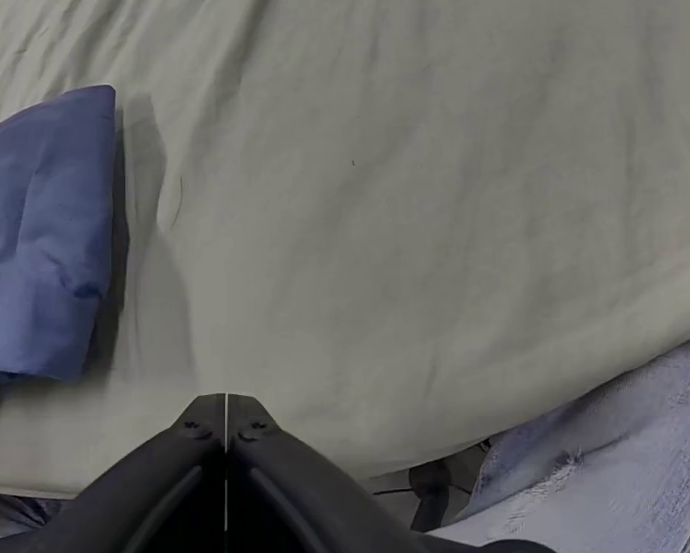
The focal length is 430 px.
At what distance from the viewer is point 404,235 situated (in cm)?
16.2

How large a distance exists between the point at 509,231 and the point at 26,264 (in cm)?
20.9

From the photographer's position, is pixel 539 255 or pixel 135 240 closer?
pixel 539 255

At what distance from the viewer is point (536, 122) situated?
0.518 ft

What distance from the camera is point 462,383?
147mm

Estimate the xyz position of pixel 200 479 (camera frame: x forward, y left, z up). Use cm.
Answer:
(7.6, 2.6, -4.2)

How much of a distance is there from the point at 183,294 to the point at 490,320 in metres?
0.127

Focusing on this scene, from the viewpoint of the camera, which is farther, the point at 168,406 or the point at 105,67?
the point at 105,67

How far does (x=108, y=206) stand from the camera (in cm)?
17.6

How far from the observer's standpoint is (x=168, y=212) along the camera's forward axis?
19.0 cm

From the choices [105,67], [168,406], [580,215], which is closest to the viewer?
[580,215]

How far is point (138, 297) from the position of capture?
18.5 cm

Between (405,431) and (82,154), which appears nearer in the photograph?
(405,431)

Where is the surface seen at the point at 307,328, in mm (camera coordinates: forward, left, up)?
(164, 14, -20)

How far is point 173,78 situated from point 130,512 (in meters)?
0.222

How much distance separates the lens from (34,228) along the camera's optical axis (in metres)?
0.164

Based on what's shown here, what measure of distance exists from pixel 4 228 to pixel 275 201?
0.141 m

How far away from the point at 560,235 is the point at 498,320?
0.039 metres

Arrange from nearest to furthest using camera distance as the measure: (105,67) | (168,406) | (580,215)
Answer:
(580,215)
(168,406)
(105,67)

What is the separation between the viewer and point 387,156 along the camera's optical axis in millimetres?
169

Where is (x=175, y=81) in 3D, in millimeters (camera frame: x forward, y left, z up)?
(207, 91, 110)

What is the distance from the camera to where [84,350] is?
170mm

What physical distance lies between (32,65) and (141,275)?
254 millimetres
